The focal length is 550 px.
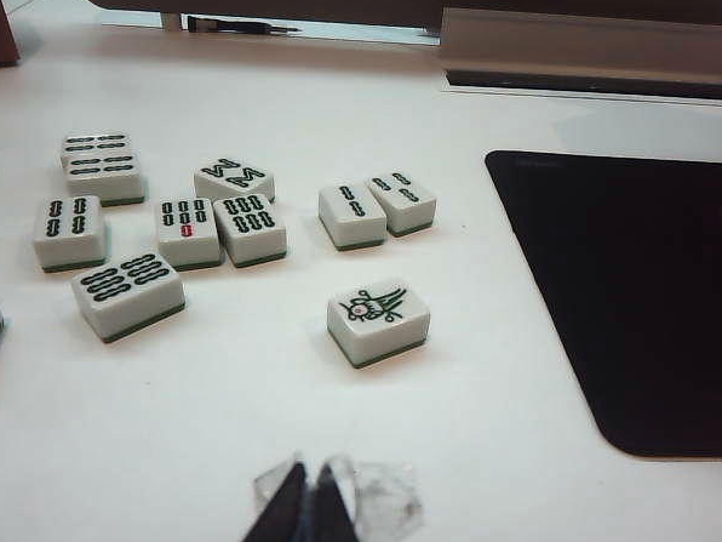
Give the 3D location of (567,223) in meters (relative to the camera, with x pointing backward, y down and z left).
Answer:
(-0.386, -0.033, -0.145)

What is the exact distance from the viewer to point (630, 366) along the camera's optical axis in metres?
0.281

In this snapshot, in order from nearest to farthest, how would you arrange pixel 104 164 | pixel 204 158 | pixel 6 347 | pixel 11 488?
pixel 11 488
pixel 6 347
pixel 104 164
pixel 204 158

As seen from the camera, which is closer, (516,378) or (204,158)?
(516,378)

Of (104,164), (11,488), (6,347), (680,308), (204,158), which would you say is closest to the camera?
(11,488)

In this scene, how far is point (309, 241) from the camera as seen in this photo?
0.353 meters

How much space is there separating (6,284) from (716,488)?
361 mm

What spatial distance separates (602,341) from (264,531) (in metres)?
0.257

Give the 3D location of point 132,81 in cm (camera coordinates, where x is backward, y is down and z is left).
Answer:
(-55.5, -19.0, 22.9)

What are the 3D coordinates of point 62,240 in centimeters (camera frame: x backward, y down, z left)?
(-30.8, -1.7, 16.6)

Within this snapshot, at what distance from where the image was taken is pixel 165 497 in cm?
21.5

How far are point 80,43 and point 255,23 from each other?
20.8 cm

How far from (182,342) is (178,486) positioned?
7.9 centimetres

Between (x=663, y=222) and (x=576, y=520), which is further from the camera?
(x=663, y=222)

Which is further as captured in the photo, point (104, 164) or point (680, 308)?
point (104, 164)

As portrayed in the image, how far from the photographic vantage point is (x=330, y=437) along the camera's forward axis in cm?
24.0

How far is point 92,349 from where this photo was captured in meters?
0.271

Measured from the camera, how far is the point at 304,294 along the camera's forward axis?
31.3cm

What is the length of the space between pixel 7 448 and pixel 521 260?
289mm

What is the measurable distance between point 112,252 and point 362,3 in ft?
1.576

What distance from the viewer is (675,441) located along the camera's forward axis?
0.810ft

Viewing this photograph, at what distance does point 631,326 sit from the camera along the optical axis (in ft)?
1.002

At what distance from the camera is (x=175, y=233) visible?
1.038 feet
